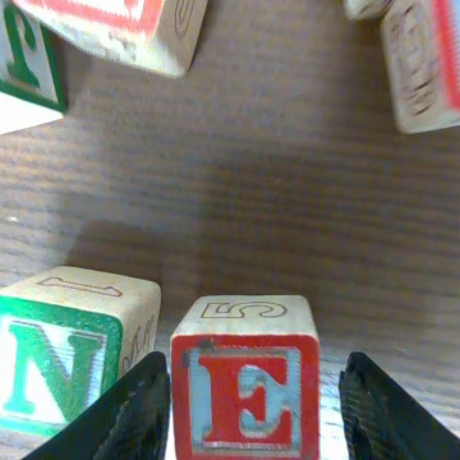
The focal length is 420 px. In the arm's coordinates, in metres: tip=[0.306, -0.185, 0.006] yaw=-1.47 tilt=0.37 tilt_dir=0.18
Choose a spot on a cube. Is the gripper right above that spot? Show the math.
Cube: at (243, 339)
Going straight down, the gripper lands at: (247, 377)
Error right in the picture ≈ 0.000 m
Error up in the picture ≈ 0.014 m
Picture right, in the arm's axes = (cos(yaw), sin(yaw)) = (cos(-1.47), sin(-1.47)) = (0.101, -0.995)
Picture up, in the arm's axes = (-sin(yaw), cos(yaw)) = (0.995, 0.101)
Move = error right × picture right + error up × picture up = 0.000 × (0.101, -0.995) + 0.014 × (0.995, 0.101) = (0.014, 0.001) m
Target = tip + move = (0.306, -0.185) + (0.014, 0.001) = (0.320, -0.184) m
Length of the move = √(0.014² + 0.001²) = 0.014 m
Lined up (within 0.02 m)? 0.014 < 0.02, so yes
